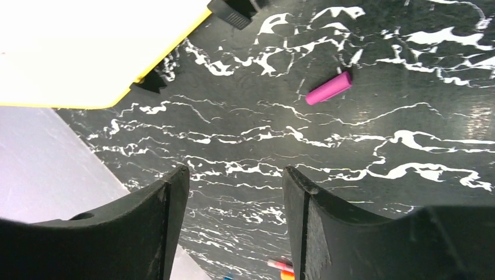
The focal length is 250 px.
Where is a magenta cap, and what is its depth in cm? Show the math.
Pixel: (339, 84)
Edges: (306, 101), (350, 78)
Size in pixels = sqrt((350 - 306)^2 + (101 - 78)^2) = 50 px
Physical size: about 4.1 cm
Distance from the camera = focal length * physical size / size in pixels = 250 * 4.1 / 50 = 20.5 cm
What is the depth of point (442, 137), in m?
0.205
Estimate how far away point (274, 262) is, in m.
0.548
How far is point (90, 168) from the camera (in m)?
0.572
